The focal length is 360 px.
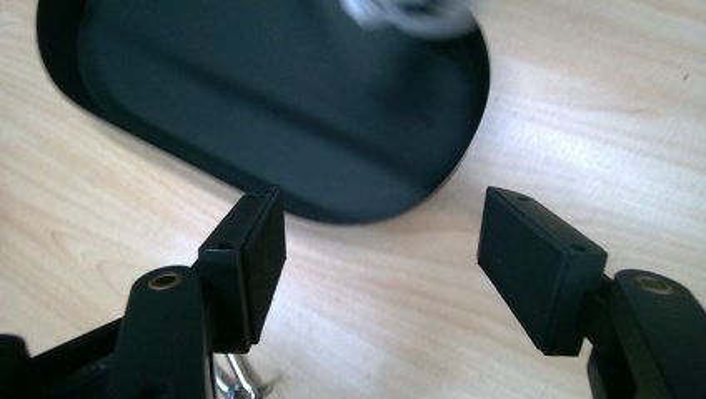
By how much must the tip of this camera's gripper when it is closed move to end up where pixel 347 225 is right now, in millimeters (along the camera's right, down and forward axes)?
(-12, 9, 100)

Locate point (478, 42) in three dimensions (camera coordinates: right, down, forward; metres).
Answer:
(0.074, -0.092, 0.210)

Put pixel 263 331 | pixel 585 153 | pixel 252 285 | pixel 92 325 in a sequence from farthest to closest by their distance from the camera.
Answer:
pixel 92 325 → pixel 263 331 → pixel 585 153 → pixel 252 285

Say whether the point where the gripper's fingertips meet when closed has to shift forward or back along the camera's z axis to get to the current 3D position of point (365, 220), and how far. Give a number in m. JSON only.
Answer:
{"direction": "forward", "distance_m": 0.100}

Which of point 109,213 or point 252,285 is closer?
point 252,285

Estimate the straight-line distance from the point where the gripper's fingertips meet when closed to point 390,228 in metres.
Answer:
0.10

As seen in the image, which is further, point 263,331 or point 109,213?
point 109,213

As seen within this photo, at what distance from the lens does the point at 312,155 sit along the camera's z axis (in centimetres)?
22.3

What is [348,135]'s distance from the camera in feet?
0.72

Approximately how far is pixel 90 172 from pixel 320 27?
7.45 inches

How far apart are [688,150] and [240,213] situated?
22.7 cm

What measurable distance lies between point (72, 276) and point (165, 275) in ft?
0.79

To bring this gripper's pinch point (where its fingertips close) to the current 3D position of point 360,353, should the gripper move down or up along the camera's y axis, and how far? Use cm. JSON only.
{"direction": "down", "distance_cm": 8.2}

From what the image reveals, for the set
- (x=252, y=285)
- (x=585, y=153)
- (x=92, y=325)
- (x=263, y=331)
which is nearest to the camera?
(x=252, y=285)

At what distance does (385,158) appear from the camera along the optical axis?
0.701ft

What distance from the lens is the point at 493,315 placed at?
0.20 metres

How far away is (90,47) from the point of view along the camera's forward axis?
0.26m

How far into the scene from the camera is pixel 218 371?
8.61 inches

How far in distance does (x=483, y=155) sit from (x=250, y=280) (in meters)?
0.17

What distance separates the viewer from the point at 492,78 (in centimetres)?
20.9

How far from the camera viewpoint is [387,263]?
0.685 ft

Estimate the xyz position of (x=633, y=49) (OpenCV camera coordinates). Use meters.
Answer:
(0.154, -0.083, 0.197)

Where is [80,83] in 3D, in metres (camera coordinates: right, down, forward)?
(-0.192, -0.082, 0.254)

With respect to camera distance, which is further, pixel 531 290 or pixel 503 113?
pixel 503 113

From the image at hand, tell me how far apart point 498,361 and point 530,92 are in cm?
15.0

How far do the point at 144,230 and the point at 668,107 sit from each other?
31.9 cm

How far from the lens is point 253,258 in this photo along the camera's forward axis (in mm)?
75
